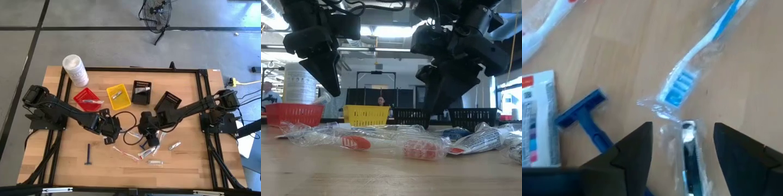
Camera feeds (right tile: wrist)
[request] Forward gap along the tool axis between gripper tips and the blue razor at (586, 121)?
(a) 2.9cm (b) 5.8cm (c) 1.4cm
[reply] (a)
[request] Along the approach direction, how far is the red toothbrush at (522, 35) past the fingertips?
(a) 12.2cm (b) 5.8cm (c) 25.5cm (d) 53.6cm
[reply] (b)
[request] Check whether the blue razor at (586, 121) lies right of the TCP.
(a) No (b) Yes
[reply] (a)
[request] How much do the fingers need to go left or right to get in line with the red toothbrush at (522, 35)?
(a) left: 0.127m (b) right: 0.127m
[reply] (a)
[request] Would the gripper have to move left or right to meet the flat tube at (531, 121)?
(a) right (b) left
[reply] (b)
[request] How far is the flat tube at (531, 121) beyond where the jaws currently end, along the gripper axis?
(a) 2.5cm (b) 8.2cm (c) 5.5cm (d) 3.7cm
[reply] (a)
